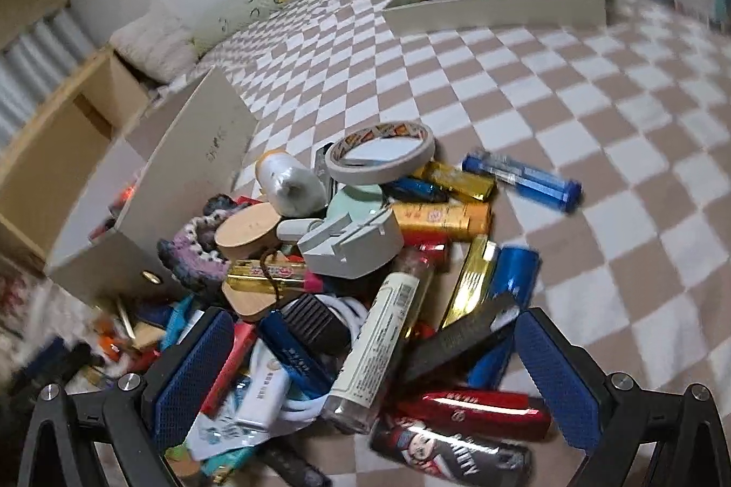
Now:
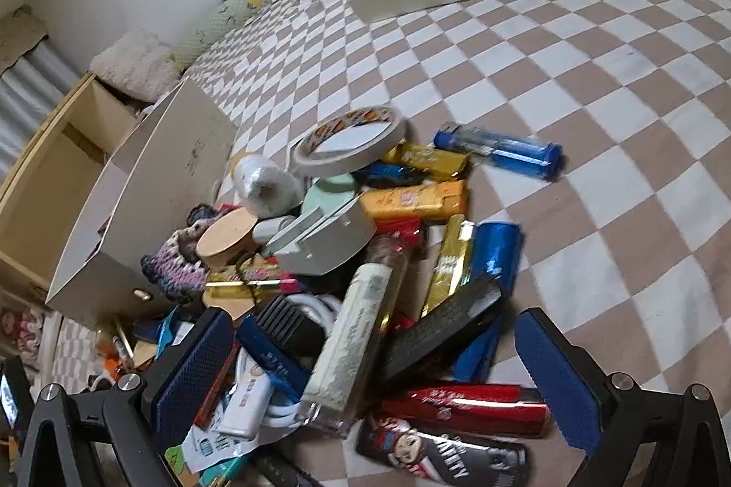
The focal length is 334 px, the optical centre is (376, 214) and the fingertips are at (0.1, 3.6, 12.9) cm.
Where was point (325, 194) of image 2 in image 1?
[352, 201]
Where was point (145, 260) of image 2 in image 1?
[162, 244]
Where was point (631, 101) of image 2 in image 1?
[646, 147]
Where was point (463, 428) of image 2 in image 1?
[474, 430]
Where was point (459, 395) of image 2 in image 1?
[473, 400]
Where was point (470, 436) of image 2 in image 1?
[480, 438]
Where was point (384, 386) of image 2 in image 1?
[403, 388]
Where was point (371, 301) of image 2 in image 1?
[400, 308]
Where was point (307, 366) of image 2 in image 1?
[326, 364]
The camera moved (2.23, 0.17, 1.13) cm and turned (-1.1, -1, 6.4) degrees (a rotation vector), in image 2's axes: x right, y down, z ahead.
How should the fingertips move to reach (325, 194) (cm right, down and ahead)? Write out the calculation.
In image 1: (352, 201)
Lens distortion: small
Corrected for the turn = (352, 201) rotated by (1.1, 1, -6.4) degrees = (356, 197)
Shift in x = 356 - 325 = 31 px
Pixels from centre = 356 - 376 = -20 px
Depth = (focal length * move right - pixels from centre * move ahead) / shift = (334 * 2.23 - (-20) * 1.13) / 31 = (744.82 - (-22.6)) / 31 = 767.42 / 31 = 24.8 cm
Right of the camera = (x - centre x) * depth / focal length = (325 - 376) * 24.8 / 334 = -3.8 cm
Down from the camera = (y - centre y) * depth / focal length = (194 - 214) * 24.8 / 334 = -1.5 cm
Offset = (right, down, depth) - fingertips = (-3.8, -1.5, 24.8) - (0.1, 3.6, 12.9) = (-3.9, -5.1, 11.9) cm
Is that point where the fingertips would close? no
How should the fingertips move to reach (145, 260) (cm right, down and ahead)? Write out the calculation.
In image 1: (162, 244)
Lens distortion: too large to triangulate
Depth ≈ 22.9 cm
Right of the camera ≈ -19.3 cm
Down from the camera ≈ 3.8 cm
Offset = (right, down, depth) - fingertips = (-19.3, 3.8, 22.9) - (0.1, 3.6, 12.9) = (-19.4, 0.2, 10.0) cm
Is that point where the fingertips would close? no
